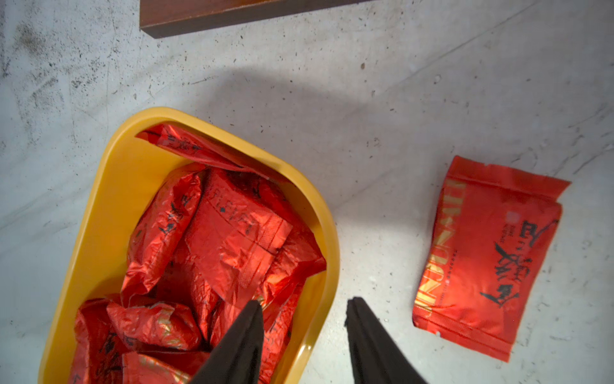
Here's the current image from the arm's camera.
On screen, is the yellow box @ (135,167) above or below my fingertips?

above

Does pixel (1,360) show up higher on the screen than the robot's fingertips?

no

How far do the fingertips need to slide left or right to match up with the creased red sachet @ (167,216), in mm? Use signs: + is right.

-86

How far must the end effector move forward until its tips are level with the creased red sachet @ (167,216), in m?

0.050

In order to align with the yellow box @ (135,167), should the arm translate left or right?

left

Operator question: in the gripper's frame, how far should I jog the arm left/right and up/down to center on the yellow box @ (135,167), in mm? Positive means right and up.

[-120, 32]

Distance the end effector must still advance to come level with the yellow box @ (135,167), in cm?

7.9

